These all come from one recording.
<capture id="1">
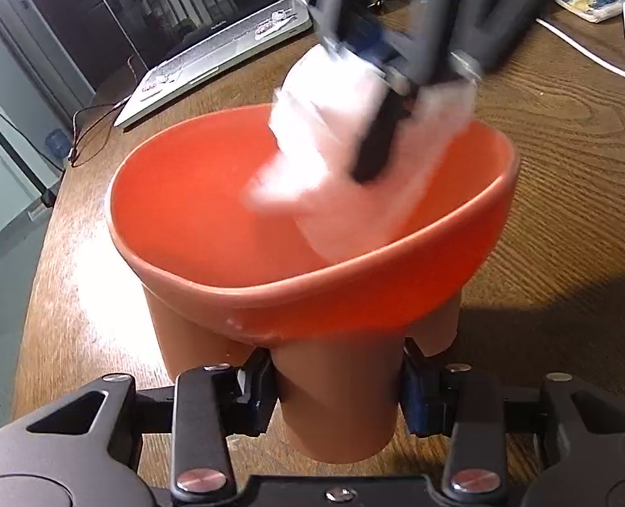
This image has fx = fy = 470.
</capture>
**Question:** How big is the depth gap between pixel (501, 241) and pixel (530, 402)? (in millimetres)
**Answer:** 122 mm

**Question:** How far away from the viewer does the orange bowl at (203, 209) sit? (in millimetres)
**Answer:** 172 mm

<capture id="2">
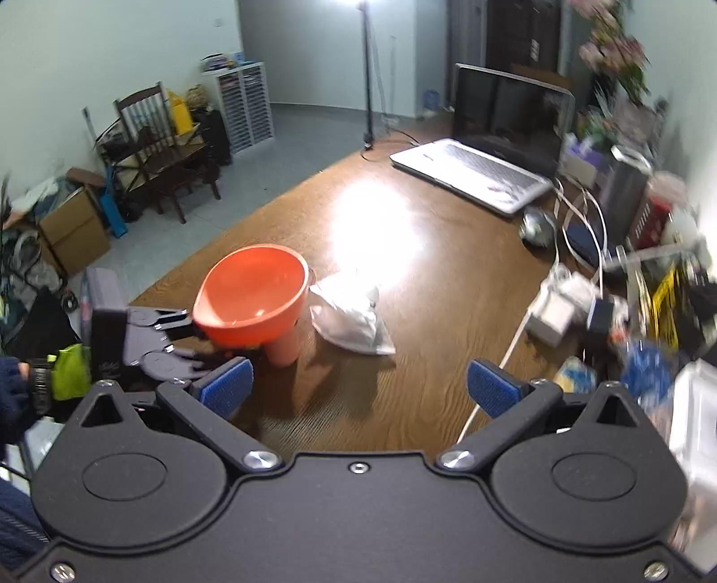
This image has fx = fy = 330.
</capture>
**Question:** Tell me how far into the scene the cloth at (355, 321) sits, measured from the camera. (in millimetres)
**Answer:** 337 mm

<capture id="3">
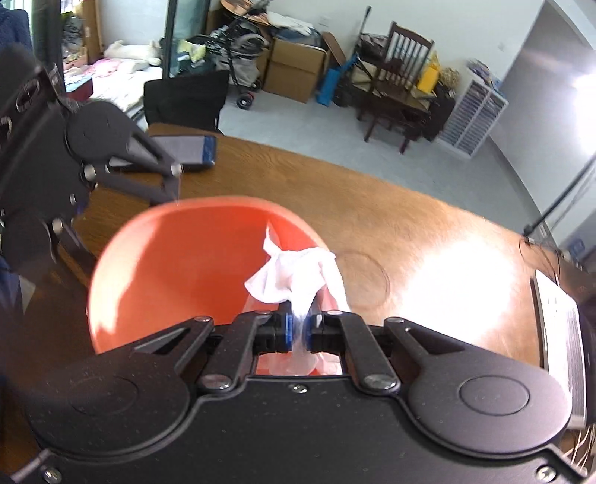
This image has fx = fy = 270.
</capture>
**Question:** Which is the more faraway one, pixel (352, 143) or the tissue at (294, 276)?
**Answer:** pixel (352, 143)

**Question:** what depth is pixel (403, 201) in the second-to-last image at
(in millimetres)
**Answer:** 620 mm

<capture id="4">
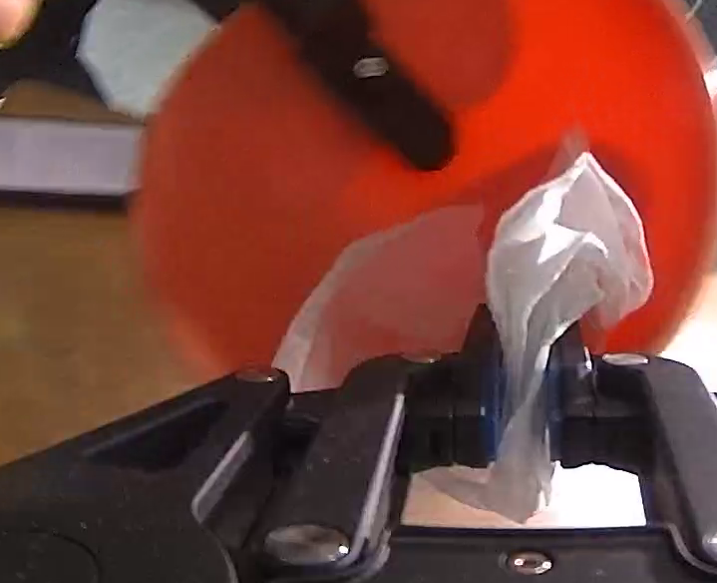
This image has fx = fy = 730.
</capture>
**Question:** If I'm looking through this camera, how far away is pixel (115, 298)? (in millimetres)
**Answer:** 447 mm

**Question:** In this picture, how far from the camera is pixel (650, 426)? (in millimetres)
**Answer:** 84 mm

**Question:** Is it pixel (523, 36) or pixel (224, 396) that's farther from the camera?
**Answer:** pixel (523, 36)

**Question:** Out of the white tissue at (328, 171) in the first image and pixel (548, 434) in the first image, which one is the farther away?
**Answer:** the white tissue at (328, 171) in the first image

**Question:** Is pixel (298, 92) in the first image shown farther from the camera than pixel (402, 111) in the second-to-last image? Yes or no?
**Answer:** no

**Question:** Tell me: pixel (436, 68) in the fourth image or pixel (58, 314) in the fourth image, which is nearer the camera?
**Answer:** pixel (436, 68) in the fourth image

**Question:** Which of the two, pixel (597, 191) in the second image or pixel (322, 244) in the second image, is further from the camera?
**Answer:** pixel (597, 191) in the second image

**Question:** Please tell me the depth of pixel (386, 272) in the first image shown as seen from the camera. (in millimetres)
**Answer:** 93 mm

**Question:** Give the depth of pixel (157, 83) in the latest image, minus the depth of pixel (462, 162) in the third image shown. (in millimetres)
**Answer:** -643 mm

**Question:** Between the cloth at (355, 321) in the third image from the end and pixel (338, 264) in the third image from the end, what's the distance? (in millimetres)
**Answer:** 171 mm

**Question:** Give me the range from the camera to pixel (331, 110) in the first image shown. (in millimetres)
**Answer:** 152 mm

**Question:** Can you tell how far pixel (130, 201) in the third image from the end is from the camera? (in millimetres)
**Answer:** 2060 mm

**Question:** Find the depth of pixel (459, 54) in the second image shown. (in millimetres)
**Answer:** 3374 mm

